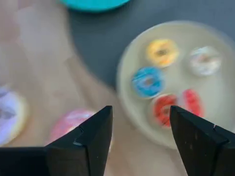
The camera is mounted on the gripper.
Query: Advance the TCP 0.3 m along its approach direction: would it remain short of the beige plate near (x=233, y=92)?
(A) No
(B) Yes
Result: A
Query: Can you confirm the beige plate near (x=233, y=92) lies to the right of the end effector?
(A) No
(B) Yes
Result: B
